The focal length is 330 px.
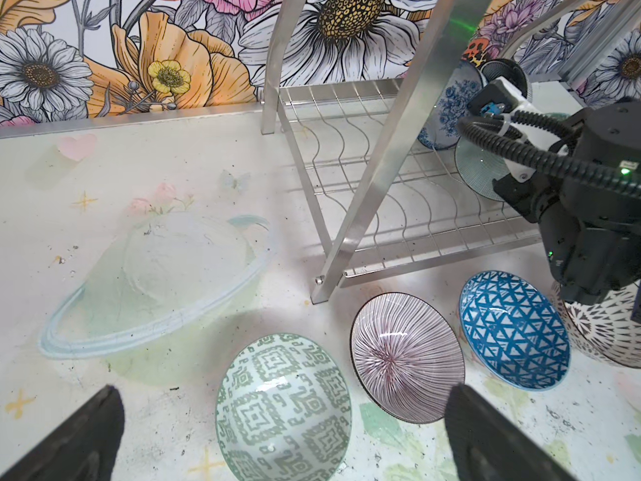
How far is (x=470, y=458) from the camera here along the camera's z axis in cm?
9.5

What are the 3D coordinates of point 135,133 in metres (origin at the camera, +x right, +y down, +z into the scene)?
(-0.279, -0.150, 0.464)

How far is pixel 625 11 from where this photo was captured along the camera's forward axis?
0.669 metres

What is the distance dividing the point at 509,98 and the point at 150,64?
45.6 centimetres

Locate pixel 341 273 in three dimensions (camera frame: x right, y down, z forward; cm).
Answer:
(1.9, 3.0, 34.3)

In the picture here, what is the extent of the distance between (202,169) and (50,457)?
434 mm

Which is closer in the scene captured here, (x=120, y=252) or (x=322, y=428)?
(x=322, y=428)

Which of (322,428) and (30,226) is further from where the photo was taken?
(30,226)

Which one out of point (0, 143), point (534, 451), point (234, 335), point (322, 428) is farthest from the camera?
point (0, 143)

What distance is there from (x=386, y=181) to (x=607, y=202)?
14.2cm

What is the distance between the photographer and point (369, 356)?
372mm

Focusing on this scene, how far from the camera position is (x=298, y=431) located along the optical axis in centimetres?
33.6

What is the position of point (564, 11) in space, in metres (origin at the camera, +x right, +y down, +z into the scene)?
(0.319, -0.284, 0.458)

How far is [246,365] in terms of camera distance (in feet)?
1.058

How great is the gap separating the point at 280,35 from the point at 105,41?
24.9 cm

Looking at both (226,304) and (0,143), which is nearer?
(226,304)

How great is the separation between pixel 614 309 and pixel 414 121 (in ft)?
1.382

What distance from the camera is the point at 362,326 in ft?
1.195

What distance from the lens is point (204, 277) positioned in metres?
0.389

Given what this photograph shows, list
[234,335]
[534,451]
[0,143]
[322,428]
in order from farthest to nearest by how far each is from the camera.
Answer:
[0,143], [234,335], [322,428], [534,451]

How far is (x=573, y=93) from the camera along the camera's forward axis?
2.431 ft

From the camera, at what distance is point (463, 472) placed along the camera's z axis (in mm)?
98

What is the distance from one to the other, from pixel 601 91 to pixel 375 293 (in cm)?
71.7
